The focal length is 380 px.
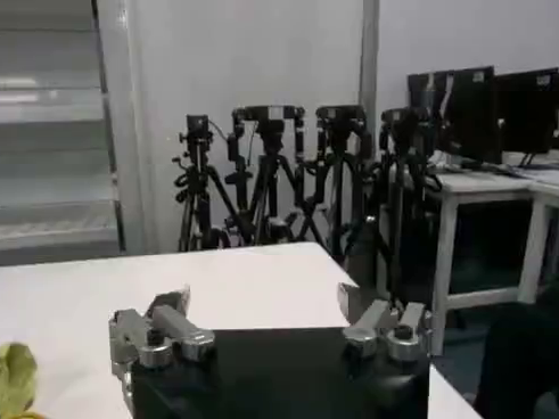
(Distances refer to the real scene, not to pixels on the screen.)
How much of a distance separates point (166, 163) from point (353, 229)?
0.873 m

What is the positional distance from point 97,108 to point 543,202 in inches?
60.55

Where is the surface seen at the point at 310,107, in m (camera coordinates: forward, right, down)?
(1.836, 0.144, -0.489)

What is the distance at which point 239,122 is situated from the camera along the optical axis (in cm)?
129.6

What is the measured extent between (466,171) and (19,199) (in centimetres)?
187.5

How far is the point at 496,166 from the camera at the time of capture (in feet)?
5.552

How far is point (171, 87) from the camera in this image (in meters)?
1.636

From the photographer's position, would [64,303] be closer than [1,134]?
Yes

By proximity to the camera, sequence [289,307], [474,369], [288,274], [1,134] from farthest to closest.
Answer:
[474,369] → [1,134] → [288,274] → [289,307]

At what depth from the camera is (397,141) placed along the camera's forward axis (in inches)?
59.62

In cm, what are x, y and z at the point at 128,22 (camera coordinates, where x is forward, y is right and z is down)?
(151.4, -62.1, -76.5)

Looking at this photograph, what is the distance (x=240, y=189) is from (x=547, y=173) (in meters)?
1.270

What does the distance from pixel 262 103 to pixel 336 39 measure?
1.513 ft

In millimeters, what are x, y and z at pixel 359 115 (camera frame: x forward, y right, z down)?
(1303, 268, -318)

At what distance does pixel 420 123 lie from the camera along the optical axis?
4.504 feet

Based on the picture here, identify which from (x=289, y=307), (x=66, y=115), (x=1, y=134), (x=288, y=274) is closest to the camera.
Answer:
(x=289, y=307)

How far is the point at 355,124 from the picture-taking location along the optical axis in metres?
1.295

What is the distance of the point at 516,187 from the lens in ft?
4.783

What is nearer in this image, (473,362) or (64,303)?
(64,303)

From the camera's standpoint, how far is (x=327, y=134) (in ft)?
4.835

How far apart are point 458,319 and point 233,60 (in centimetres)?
161.7

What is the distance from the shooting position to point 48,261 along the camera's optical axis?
1432 mm

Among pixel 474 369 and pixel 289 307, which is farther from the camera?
pixel 474 369
